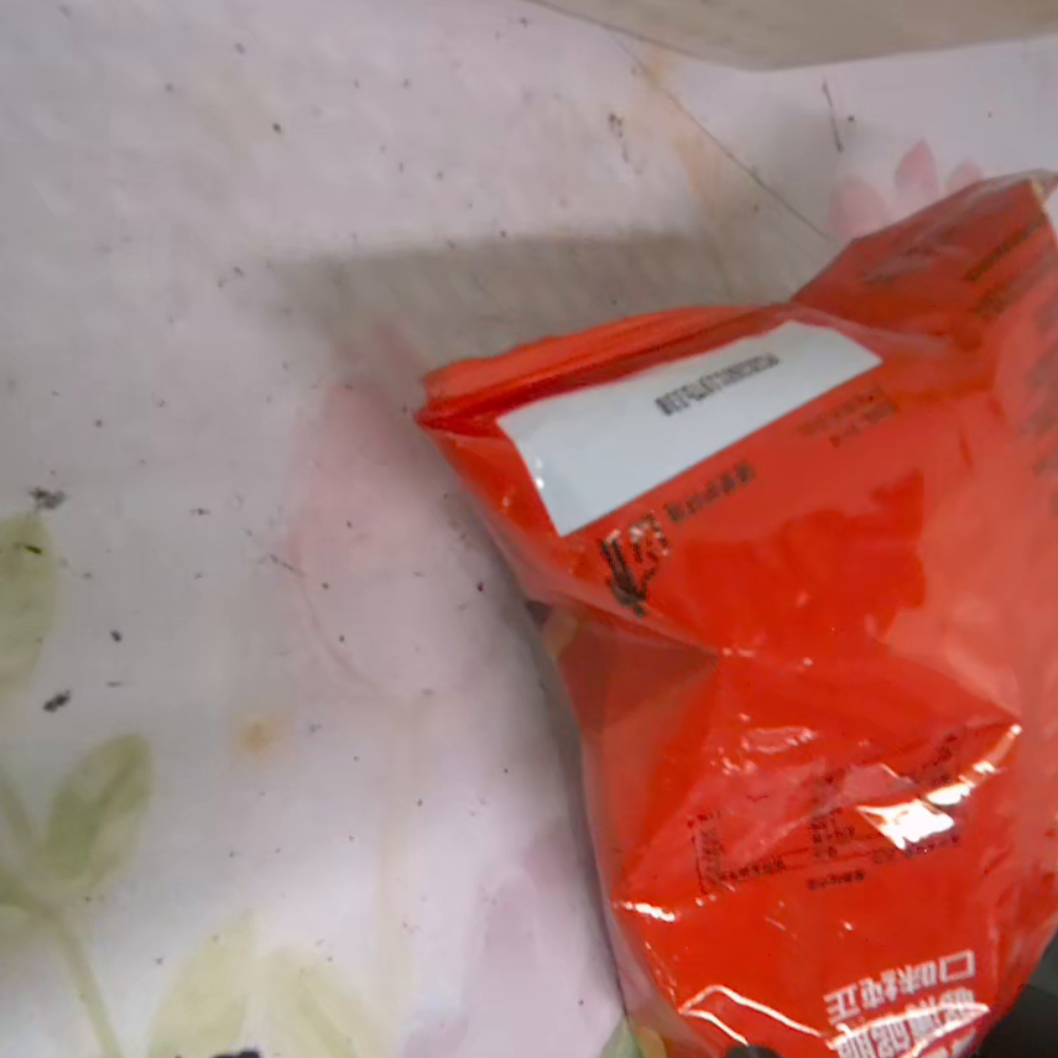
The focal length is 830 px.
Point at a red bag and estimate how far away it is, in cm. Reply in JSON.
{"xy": [799, 515], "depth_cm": 13.1}
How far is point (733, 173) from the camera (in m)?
0.211
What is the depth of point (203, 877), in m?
0.143
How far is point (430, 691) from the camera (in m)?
0.168
